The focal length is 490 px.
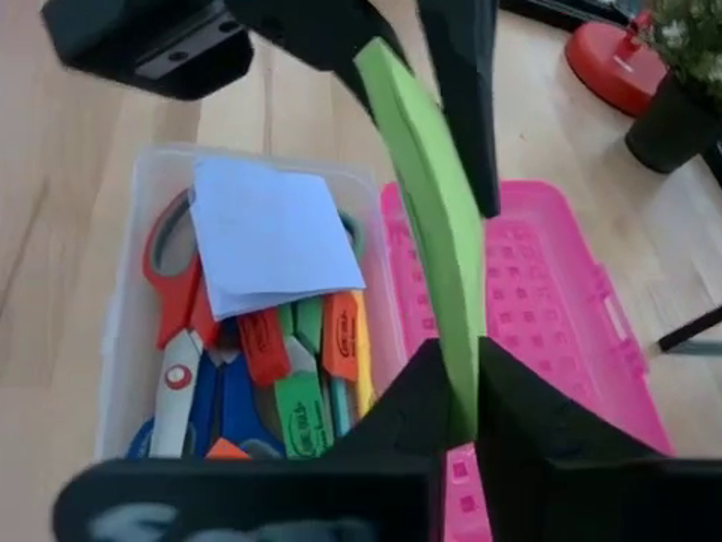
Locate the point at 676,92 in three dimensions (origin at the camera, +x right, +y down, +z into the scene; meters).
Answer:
(0.287, -0.162, 0.417)

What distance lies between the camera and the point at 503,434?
7.3cm

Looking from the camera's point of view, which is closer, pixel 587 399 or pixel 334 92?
pixel 587 399

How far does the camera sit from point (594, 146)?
1.516ft

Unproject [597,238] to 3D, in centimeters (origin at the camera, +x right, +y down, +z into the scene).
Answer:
(19.7, -2.7, 39.0)

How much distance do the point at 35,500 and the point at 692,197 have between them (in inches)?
22.18

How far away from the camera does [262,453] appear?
0.221 meters

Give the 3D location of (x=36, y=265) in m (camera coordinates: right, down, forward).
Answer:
(-0.156, -0.003, 0.251)

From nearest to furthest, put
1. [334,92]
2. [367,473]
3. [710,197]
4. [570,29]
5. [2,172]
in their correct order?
[367,473] → [2,172] → [334,92] → [710,197] → [570,29]

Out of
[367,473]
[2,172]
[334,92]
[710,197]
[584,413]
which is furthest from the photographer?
[710,197]

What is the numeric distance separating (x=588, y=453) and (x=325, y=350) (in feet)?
0.649

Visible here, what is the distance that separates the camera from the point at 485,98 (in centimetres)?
12.0

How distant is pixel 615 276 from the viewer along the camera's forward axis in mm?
371

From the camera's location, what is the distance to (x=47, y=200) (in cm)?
27.1

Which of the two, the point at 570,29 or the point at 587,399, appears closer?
the point at 587,399

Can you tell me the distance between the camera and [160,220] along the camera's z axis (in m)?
0.271

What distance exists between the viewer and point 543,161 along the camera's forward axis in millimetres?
423

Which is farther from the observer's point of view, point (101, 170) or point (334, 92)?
point (334, 92)

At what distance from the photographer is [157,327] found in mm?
240

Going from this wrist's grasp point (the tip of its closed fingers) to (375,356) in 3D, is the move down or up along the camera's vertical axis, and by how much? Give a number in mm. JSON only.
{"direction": "down", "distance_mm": 26}

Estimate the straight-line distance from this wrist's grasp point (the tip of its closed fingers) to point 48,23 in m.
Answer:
0.137

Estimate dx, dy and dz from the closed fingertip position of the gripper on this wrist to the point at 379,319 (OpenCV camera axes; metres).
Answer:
(-0.010, 0.008, 0.160)

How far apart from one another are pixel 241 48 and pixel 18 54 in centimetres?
22.5

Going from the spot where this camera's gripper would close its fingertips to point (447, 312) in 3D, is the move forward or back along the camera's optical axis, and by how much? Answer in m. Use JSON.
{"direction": "back", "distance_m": 0.023}

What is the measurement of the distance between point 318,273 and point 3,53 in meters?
0.244

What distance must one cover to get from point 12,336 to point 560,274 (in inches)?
12.05

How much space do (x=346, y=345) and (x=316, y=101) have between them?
0.681 ft
